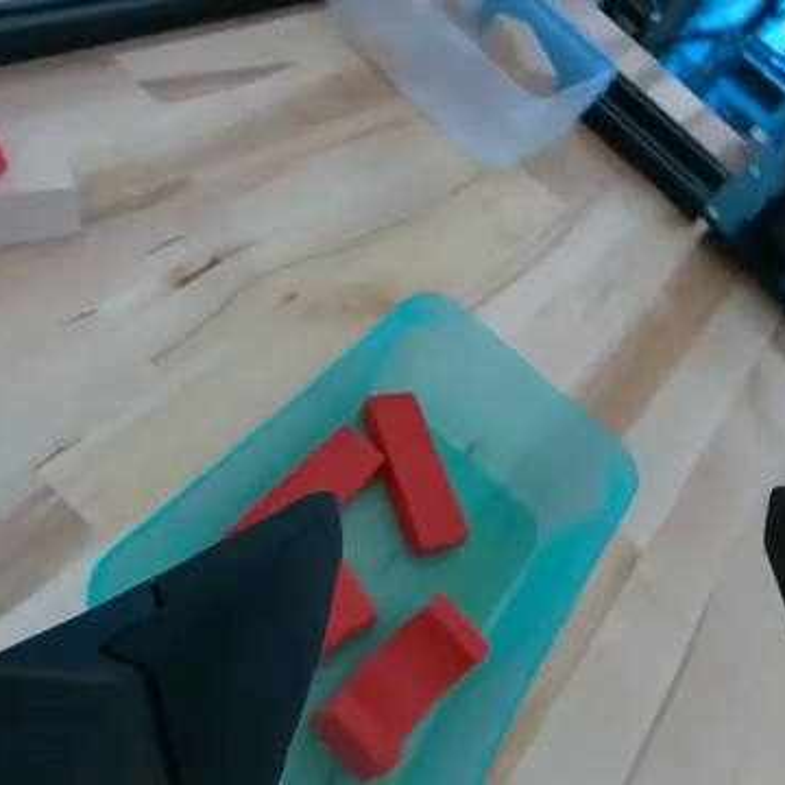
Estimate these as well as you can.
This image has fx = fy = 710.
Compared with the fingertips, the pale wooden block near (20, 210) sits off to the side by 8.1 inches left.
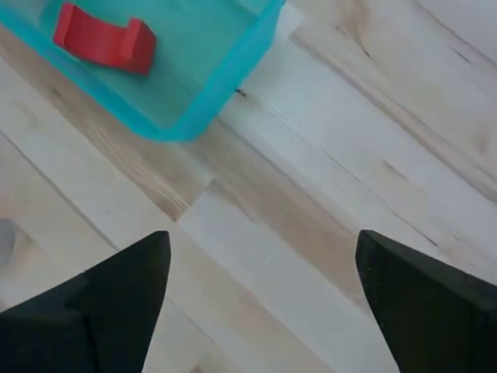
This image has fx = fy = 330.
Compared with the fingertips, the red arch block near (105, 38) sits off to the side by 4.1 inches left.
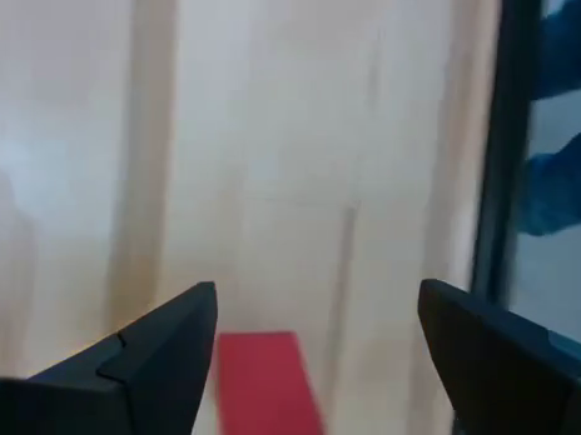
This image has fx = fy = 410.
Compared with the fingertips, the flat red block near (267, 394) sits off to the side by 0.6 inches left.
